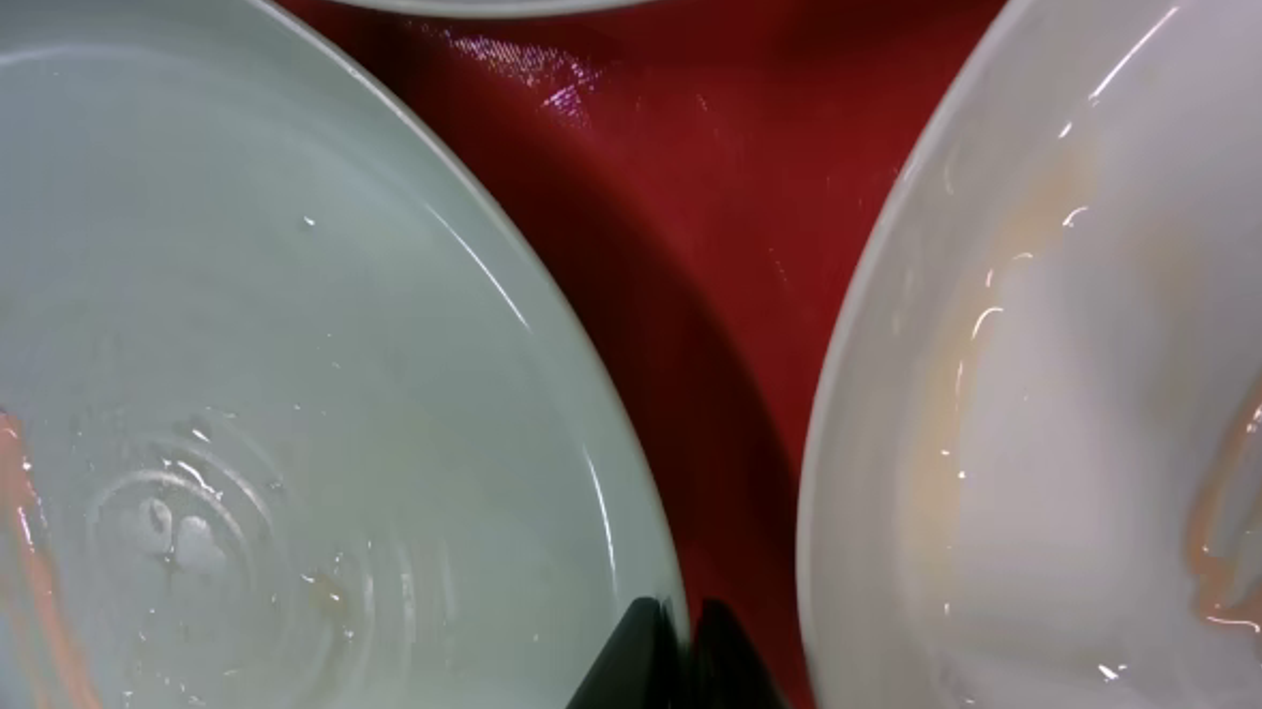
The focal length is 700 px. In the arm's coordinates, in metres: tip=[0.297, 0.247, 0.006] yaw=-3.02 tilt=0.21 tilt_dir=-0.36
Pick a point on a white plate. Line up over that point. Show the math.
White plate: at (307, 390)
Where the gripper would land: (691, 582)
Gap right in the image: about -0.059 m
Gap up in the image: about 0.028 m
Image right, in the arm's axes = (cos(yaw), sin(yaw)) = (cos(-3.02), sin(-3.02)) = (-0.993, -0.121)
Image up, in the arm's axes = (-sin(yaw), cos(yaw)) = (0.121, -0.993)
Move = gap right * image right + gap up * image up = -0.059 * (-0.993, -0.121) + 0.028 * (0.121, -0.993) = (0.062, -0.021) m
Target = tip + move = (0.297, 0.247) + (0.062, -0.021) = (0.359, 0.226) m
Length of the move = sqrt(0.062^2 + (-0.021)^2) = 0.065 m
Already lined up (within 0.02 m)? 0.065 >= 0.02, so no
